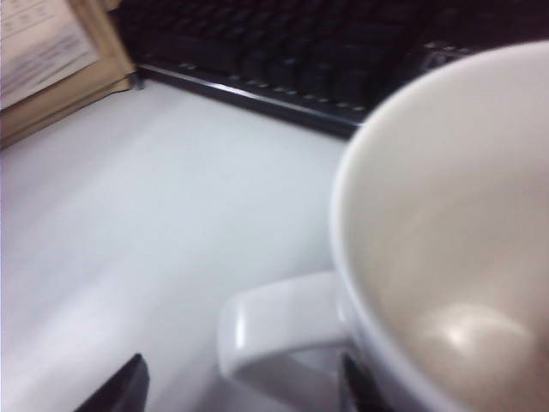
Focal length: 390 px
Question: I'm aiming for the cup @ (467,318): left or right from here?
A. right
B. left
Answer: A

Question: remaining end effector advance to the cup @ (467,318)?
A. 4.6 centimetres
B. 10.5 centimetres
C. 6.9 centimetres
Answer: A

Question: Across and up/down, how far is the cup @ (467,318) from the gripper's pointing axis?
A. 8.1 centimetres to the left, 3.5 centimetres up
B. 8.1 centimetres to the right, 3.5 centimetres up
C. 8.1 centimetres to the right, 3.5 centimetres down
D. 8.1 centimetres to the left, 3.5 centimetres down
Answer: C

